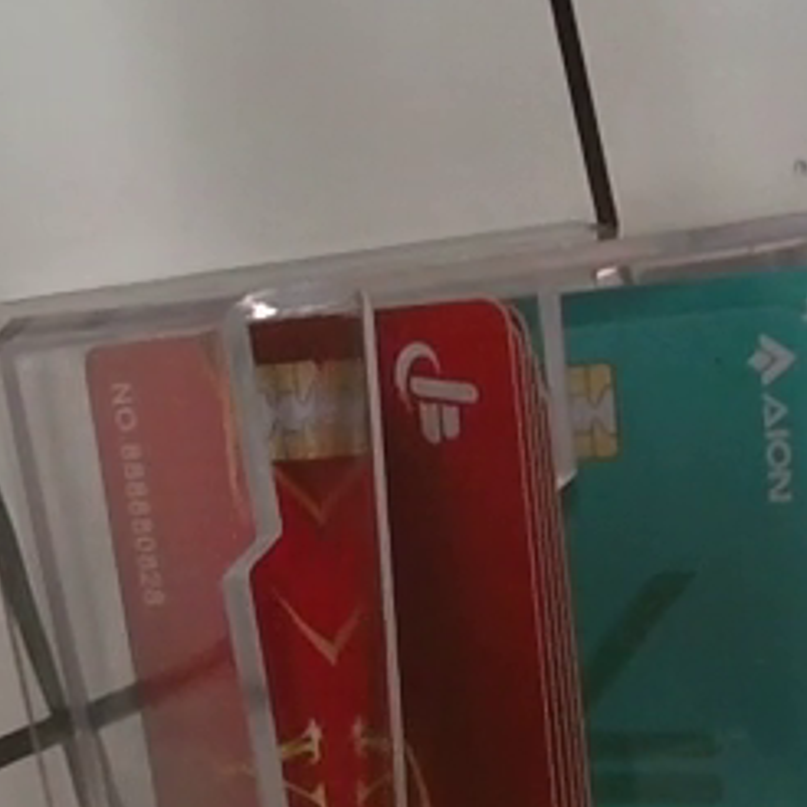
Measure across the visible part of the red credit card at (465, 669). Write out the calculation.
True span ≈ 1.9 cm
Endpoints: (400, 675), (576, 661)
Span in the image = √((576 - 400)² + (675 - 661)²) = 177 px
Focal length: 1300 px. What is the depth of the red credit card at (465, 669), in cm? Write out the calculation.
Depth = focal length · true span / span in the image = 1300 · 1.9 / 177 = 14.0 cm
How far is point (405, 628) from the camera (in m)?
0.142
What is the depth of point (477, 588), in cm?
13.9
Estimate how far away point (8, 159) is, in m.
0.155
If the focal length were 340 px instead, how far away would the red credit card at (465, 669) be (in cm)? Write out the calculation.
Depth = focal length · true span / span in the image = 340 · 1.9 / 177 = 3.6 cm
